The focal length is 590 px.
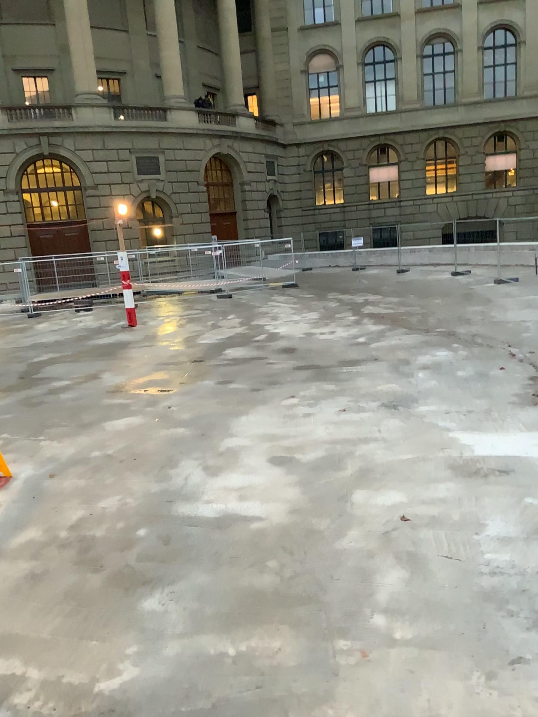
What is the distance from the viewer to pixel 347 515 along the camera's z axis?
14.3ft

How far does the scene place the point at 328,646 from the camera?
3.12 metres

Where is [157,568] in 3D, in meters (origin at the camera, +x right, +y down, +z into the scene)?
(-0.73, 1.44, 3.94)

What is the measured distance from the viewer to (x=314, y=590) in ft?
11.7

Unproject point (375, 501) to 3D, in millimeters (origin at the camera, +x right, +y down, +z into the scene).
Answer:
(816, 1142, 4504)

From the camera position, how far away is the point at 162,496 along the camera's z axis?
16.1 feet

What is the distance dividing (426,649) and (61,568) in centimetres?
242

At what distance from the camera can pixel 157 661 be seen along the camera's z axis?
3.12m

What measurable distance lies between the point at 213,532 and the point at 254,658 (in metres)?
1.29

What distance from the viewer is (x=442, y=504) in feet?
14.3

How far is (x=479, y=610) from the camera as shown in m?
3.27

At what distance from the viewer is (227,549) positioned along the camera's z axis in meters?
4.08

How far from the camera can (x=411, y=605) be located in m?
3.36

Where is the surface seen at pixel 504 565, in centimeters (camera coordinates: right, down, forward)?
(144, 131, 362)
